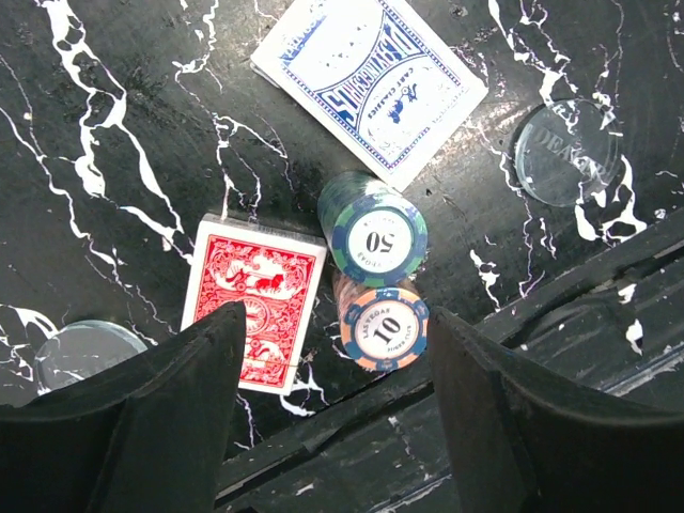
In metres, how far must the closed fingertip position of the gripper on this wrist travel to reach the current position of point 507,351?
0.060

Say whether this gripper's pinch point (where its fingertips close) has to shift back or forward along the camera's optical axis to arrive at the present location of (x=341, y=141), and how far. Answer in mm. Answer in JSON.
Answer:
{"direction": "forward", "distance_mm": 74}

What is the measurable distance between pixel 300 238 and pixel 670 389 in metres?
0.276

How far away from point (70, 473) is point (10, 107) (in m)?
0.227

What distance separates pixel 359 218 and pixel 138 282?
0.454 feet

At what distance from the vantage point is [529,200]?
0.859 ft

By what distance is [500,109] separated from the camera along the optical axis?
245mm

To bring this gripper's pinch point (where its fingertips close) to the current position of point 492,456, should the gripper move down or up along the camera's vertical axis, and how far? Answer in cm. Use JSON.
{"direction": "down", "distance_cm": 1.8}

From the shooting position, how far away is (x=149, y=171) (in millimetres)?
234

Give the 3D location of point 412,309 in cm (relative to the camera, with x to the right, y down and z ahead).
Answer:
(3.0, 2.3, 19.9)

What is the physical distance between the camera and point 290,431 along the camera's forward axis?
0.293 m

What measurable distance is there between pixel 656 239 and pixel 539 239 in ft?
0.258

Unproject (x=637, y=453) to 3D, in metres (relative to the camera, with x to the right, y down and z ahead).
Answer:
(0.030, 0.020, 0.046)

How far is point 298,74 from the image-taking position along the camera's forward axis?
211mm

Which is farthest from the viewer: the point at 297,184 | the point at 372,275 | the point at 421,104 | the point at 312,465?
the point at 312,465

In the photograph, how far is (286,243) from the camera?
0.235 meters

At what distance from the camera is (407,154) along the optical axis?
0.746ft

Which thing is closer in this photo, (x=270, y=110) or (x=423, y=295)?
(x=270, y=110)

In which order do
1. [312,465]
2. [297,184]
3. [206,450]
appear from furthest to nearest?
[312,465] → [297,184] → [206,450]

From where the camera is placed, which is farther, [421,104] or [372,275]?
[421,104]

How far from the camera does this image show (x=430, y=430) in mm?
307

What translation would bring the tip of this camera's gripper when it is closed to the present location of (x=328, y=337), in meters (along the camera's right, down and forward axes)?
(-0.005, 0.029, 0.125)

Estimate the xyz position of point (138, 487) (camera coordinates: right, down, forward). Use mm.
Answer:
(-32, 37, 72)

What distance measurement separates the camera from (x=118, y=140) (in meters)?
0.228

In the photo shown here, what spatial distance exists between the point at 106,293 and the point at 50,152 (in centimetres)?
7.7

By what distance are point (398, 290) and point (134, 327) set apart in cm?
15.6

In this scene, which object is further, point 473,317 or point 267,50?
point 473,317
